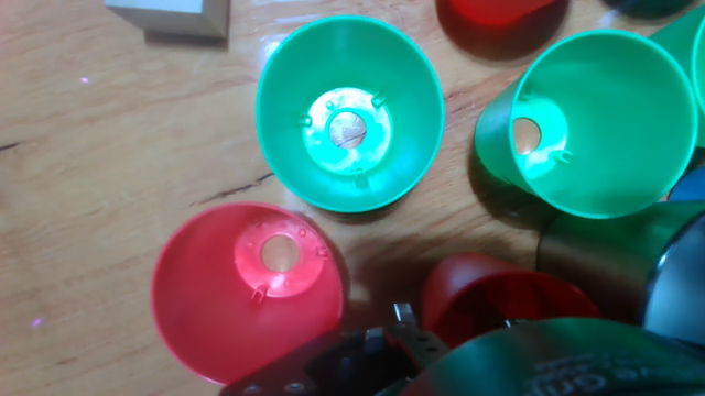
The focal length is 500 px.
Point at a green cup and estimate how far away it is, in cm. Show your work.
Position in the image: (603, 95)
Edges: (532, 65), (663, 196)
Apparent span = sqrt((663 - 532)^2 + (196 - 65)^2) = 185 px
Physical span ≈ 8.4 cm
Distance = focal length * physical span / apparent span = 500 * 8.4 / 185 = 22.7 cm
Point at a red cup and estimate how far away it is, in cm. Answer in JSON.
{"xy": [238, 312], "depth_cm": 26.1}
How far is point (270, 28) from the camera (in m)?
0.283
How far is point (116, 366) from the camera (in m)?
0.293
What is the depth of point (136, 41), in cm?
28.1
